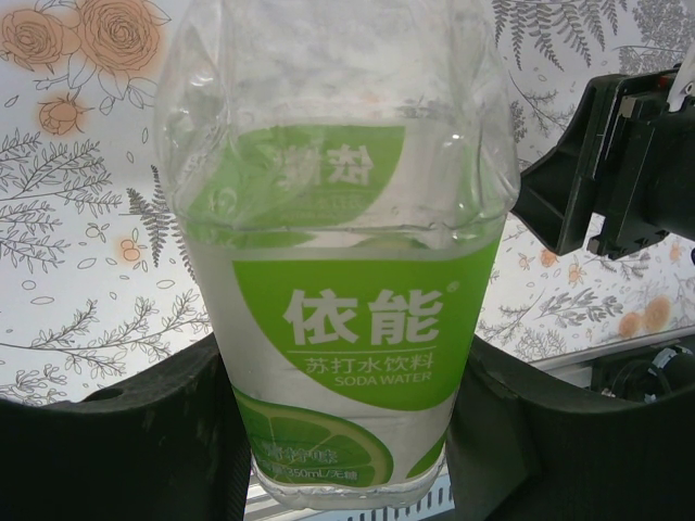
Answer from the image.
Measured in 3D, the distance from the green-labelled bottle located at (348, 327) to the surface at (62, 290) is 24.3 cm.
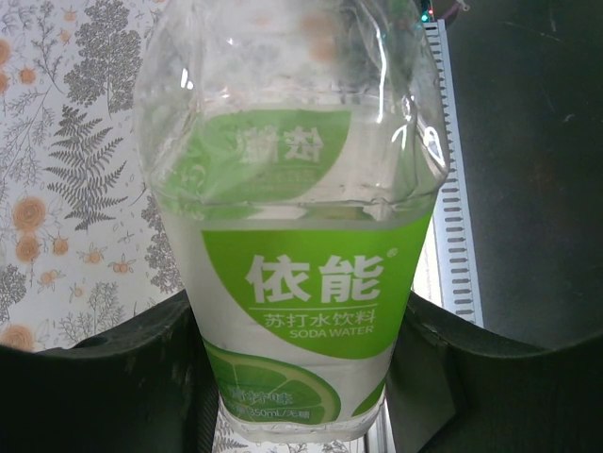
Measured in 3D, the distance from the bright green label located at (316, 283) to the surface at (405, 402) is 4.7 cm.
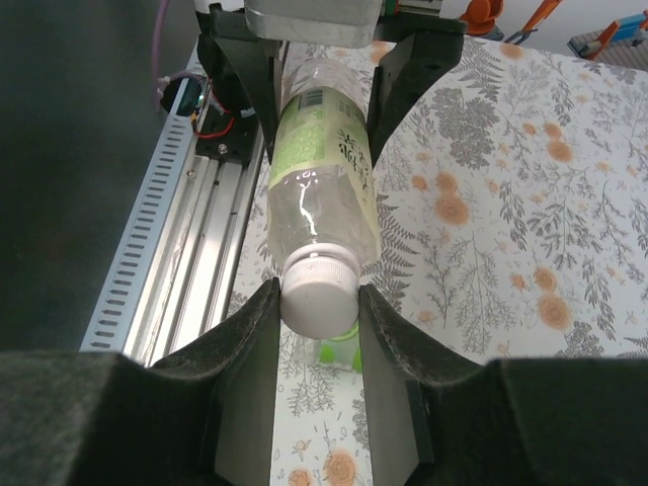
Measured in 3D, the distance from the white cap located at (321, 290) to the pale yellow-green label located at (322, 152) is 6.6 cm.
